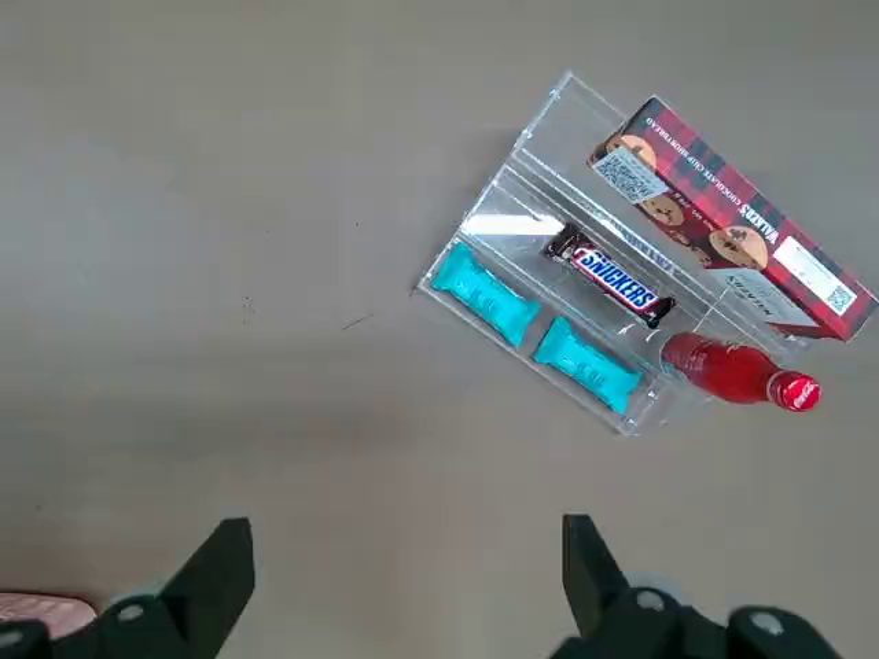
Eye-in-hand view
How far left or right should I steer the arm to line up with the bottle @ (734, 371), in centimetres?
Answer:
right by 24.9 centimetres
In the direction the fingers point, how far is the bottle @ (734, 371) ahead of the jaws, in centimetres?
Answer:
28.2 centimetres
